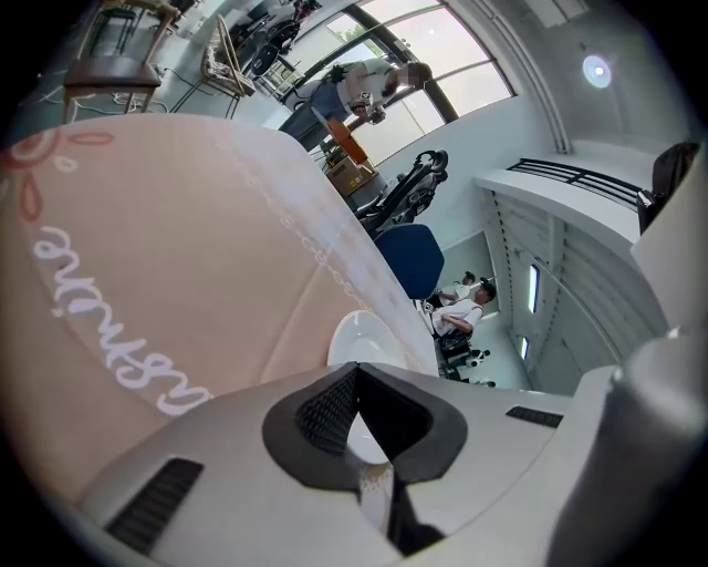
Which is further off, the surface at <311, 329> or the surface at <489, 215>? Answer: surface at <489, 215>
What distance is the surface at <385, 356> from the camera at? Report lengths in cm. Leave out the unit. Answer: 20.6
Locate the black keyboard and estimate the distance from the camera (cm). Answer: Not in view.
